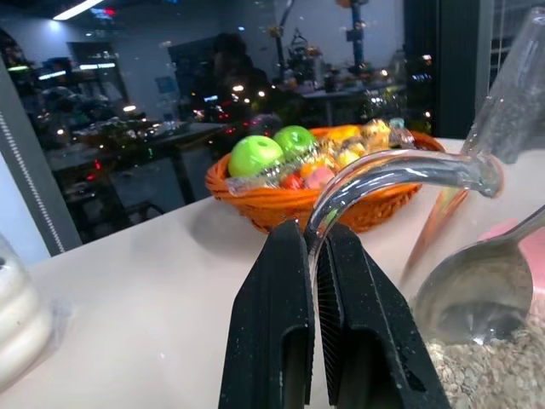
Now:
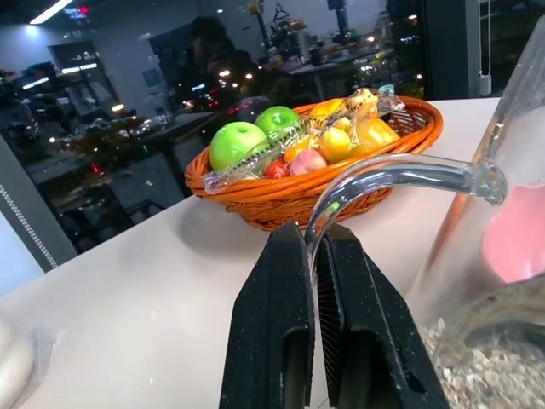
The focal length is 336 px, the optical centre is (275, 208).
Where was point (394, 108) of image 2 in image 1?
[404, 140]
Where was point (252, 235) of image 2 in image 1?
[259, 239]
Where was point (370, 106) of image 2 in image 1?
[382, 136]
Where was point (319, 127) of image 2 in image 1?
[336, 149]
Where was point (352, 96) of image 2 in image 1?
[367, 125]
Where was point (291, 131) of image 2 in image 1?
[311, 149]
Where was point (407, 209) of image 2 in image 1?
[406, 231]
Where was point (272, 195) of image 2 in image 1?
[289, 204]
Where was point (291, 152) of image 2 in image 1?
[307, 169]
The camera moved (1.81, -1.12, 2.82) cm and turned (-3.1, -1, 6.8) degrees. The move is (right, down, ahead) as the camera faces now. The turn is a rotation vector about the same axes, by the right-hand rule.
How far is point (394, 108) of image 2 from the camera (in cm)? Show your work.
Same point in image 1: (404, 140)
Lens distortion: small
With the camera's turn undone = (404, 140) rotated by (3.1, 1, -6.8) degrees = (402, 105)
Parallax in x = 402 - 394 = 8 px, too small to triangulate
Depth by eye ≈ 30.5 cm
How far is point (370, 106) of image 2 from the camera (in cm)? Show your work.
Same point in image 1: (382, 136)
Lens distortion: small
With the camera's turn undone = (382, 136) rotated by (3.1, 1, -6.8) degrees = (379, 103)
Parallax in x = 379 - 370 = 9 px, too small to triangulate
Depth by eye ≈ 30.6 cm
